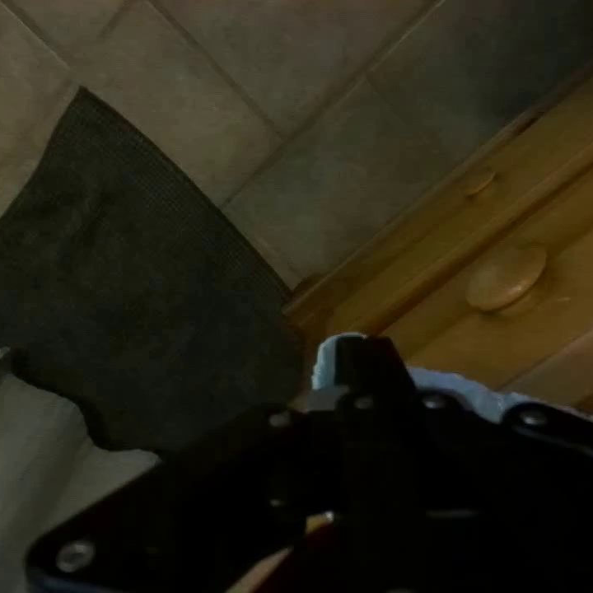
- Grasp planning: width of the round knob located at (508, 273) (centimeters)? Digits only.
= 4.2
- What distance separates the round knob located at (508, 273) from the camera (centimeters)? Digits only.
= 29.7
